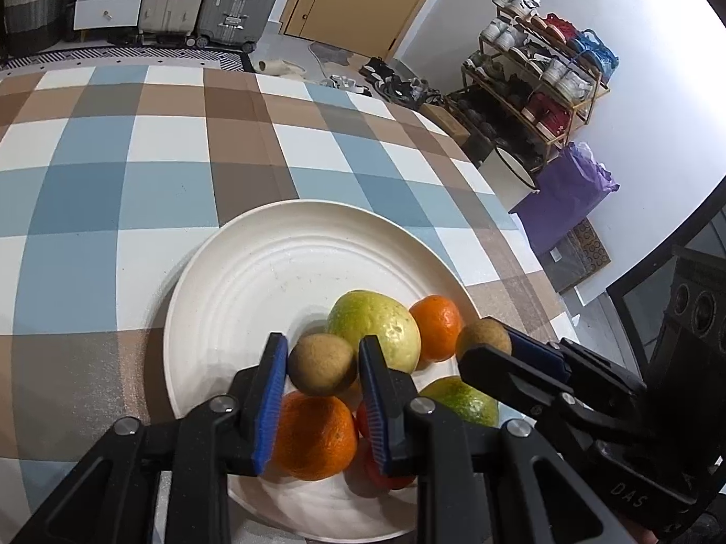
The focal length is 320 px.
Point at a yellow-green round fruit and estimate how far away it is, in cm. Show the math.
Location: (360, 313)
Edges: (332, 307), (420, 346)
Size in the image = √((420 − 332)² + (346 − 307)²) = 96 px
Real size ≈ 4.6 cm
Distance = focal length × real size / size in the image = 320 × 4.6 / 96 = 15.3 cm
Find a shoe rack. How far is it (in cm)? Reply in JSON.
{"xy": [582, 110], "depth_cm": 97.5}
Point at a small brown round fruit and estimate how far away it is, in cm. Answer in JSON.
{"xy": [322, 361], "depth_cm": 10.9}
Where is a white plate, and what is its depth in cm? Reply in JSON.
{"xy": [273, 271], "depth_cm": 18.5}
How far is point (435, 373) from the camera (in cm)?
19.3
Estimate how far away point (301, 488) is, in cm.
12.3
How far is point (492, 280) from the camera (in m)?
0.287
